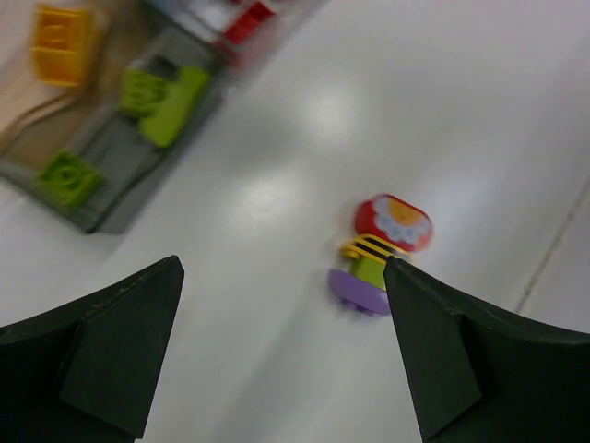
The estimated depth of the lime green lego at pixel (68, 180) from the camera is 27.8 centimetres.
The lime green lego at pixel (68, 180) is positioned to the gripper's left.
